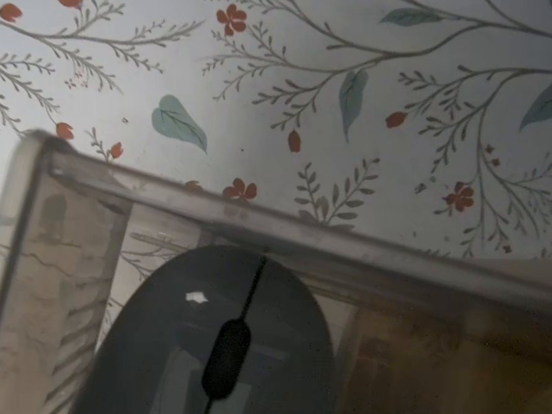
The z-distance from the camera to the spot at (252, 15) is 9 in.
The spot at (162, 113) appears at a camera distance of 8 in.
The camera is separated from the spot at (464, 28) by 9 in.
